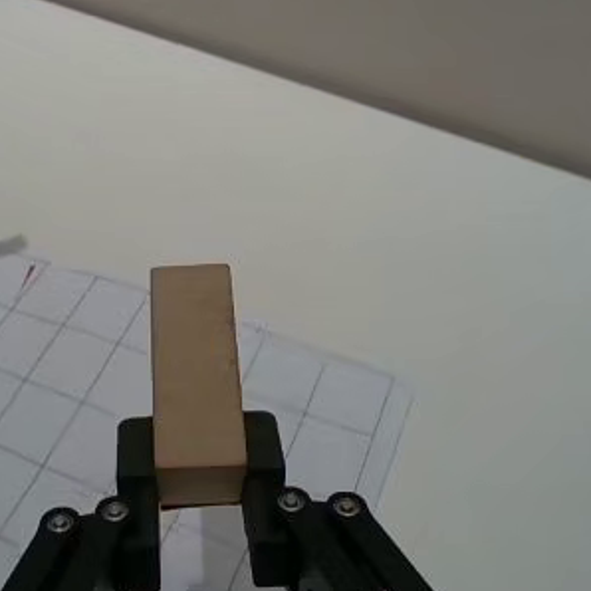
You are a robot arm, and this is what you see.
> What distance is the stamp near column 197, row 367 from the camera at? In millimeters, please.
162
> how long is the stamp near column 197, row 367
In millimeters, please.
50
> How wide does the hand have to open to take the stamp near column 197, row 367? In millimeters, please.
18
